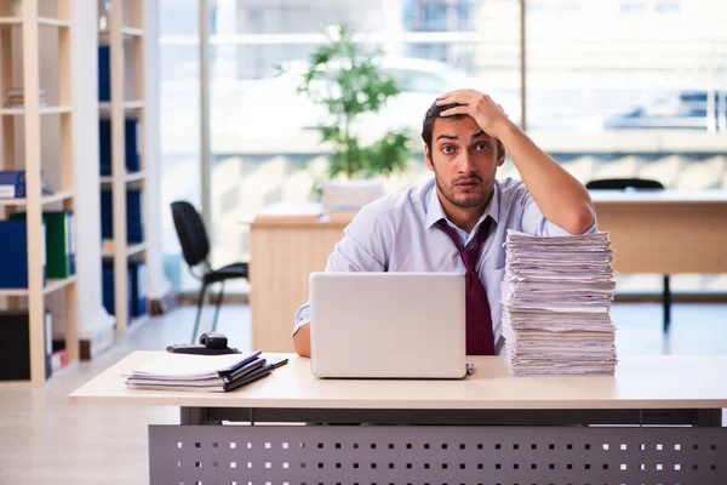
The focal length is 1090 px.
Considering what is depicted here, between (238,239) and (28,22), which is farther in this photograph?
(238,239)

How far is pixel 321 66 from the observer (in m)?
7.53

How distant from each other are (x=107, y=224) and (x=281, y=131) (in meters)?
1.63

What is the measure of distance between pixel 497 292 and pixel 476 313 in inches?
3.8

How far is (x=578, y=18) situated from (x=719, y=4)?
98cm

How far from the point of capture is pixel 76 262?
585 cm

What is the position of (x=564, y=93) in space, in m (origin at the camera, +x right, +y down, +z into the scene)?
(1.44, -1.06, 7.80)

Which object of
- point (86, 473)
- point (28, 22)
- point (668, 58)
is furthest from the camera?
point (668, 58)

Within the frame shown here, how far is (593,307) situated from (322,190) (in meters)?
3.33

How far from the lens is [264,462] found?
252 centimetres

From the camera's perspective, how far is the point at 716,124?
7.71 m

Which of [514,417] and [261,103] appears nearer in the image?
[514,417]

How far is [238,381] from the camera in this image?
2453 mm

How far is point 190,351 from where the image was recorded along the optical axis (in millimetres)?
2713

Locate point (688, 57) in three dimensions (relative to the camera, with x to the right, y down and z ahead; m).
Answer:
(2.30, -1.31, 7.70)

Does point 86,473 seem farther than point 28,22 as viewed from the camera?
No

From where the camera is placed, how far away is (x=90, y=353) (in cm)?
602

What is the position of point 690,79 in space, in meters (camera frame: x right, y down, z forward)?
(2.32, -1.16, 7.72)

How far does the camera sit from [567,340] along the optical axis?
8.34 feet

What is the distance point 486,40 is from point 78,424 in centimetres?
431

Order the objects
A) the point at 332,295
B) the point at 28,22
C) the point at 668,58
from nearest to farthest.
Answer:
the point at 332,295 → the point at 28,22 → the point at 668,58

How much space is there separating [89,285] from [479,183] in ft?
12.3

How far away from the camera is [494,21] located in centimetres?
773
